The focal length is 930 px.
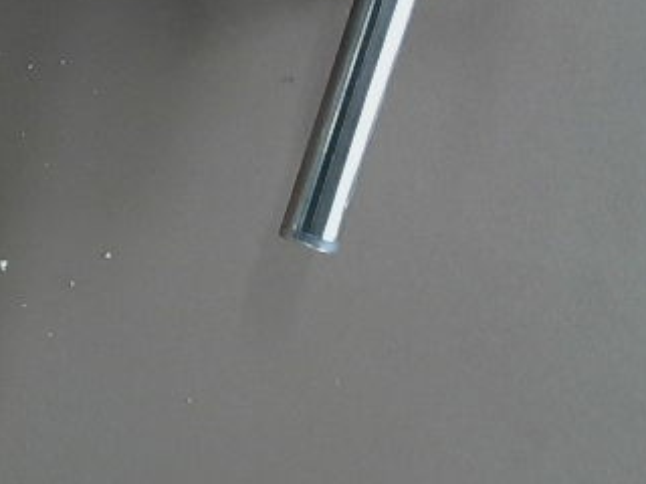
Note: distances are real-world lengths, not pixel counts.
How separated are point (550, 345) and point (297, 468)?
104mm

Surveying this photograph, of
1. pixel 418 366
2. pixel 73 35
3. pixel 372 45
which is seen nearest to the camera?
pixel 372 45

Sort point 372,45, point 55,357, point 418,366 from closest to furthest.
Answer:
point 372,45 → point 55,357 → point 418,366

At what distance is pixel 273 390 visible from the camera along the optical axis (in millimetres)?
347

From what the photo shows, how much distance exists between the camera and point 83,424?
33.9 cm

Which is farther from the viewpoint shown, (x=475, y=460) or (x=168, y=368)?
(x=475, y=460)

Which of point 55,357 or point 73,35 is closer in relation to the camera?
point 73,35

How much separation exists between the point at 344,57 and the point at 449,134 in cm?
7.1

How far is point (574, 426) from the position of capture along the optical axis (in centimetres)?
36.8

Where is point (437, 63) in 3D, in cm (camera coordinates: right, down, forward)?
(4.0, -6.4, 33.4)

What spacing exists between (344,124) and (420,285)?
90mm

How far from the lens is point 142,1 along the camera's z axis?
1.029 ft

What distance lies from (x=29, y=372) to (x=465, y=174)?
173 mm

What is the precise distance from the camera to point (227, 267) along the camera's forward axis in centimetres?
33.6

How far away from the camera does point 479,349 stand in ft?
1.169

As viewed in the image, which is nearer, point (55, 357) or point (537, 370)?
point (55, 357)

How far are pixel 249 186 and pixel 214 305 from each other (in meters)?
0.045

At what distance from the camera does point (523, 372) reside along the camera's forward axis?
0.361m

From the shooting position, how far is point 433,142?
33.9 centimetres

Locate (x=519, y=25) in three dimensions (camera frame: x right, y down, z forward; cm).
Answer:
(6.9, -7.7, 33.6)

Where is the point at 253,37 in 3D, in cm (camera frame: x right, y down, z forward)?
(-2.4, -7.2, 32.2)

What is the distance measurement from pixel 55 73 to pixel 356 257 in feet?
0.412

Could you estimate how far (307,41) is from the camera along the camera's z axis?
325 millimetres
